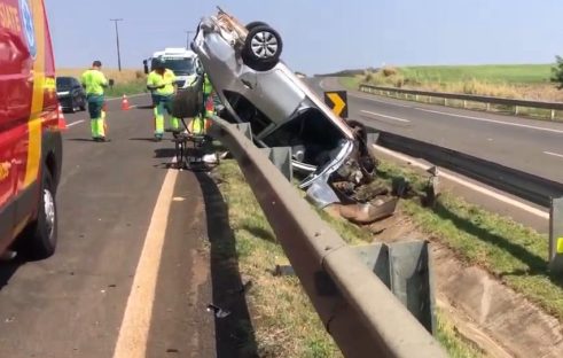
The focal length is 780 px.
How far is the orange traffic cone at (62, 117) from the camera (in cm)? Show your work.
Edge pixels: (58, 104), (63, 130)
Physical span ≈ 23.4 cm
Span in the image = √((63 - 58)² + (130 - 104)²) = 26 px
Distance = focal length · physical span / span in the image = 780 · 23.4 / 26 = 702.0 cm
